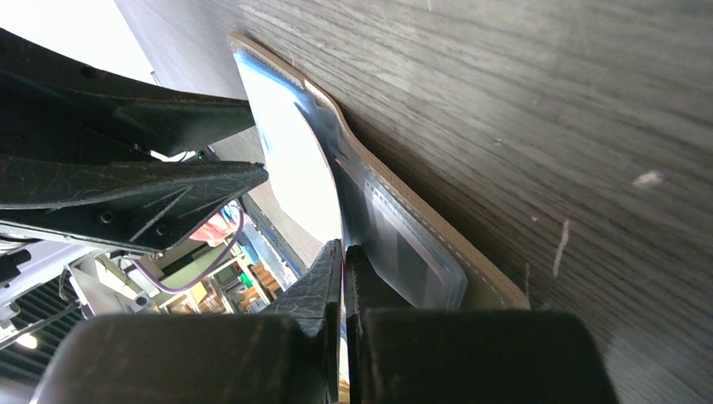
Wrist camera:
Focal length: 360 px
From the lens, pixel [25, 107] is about 16.3 cm away.
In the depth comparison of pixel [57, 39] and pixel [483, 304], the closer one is pixel [483, 304].
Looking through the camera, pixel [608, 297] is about 6.9 cm away.
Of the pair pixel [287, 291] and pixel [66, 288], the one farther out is pixel [66, 288].
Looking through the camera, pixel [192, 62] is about 29.9 cm away.
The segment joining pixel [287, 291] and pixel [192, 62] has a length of 27.6 cm.
